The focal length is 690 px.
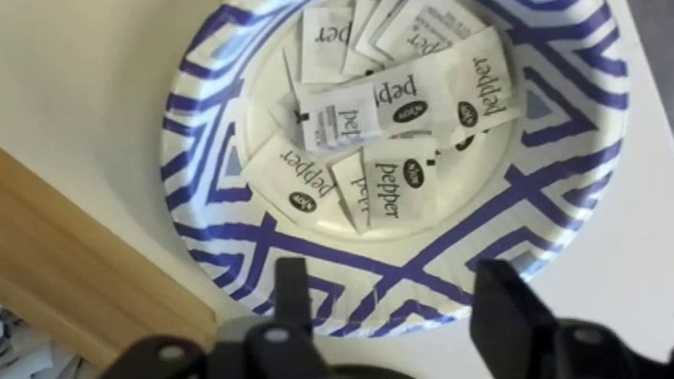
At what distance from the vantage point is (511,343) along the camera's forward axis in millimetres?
145

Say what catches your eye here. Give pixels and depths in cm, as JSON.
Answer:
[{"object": "plate", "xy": [574, 108], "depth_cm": 23.2}, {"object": "counter", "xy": [36, 4], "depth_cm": 21.1}]

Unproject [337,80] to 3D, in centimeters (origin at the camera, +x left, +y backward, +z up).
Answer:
(0.1, -23.8, 3.7)

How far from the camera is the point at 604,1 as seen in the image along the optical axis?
0.208 meters

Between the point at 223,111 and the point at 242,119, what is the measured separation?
1.8 cm

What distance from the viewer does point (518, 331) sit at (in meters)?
0.142

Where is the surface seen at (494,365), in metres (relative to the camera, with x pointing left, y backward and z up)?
(-0.035, -0.154, -0.039)

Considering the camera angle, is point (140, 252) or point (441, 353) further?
point (441, 353)

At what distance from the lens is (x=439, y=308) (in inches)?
10.11

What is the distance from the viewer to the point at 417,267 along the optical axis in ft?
0.872

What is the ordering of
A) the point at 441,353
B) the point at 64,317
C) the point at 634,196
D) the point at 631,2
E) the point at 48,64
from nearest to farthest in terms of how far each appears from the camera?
the point at 64,317 < the point at 48,64 < the point at 634,196 < the point at 441,353 < the point at 631,2

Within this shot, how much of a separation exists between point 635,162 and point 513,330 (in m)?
0.162

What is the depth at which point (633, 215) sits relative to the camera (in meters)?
0.293

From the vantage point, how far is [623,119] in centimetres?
22.7

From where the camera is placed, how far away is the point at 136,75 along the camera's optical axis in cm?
22.9

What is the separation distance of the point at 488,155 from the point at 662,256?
0.102 meters

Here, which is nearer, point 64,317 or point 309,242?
point 64,317

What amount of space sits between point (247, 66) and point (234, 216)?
52mm
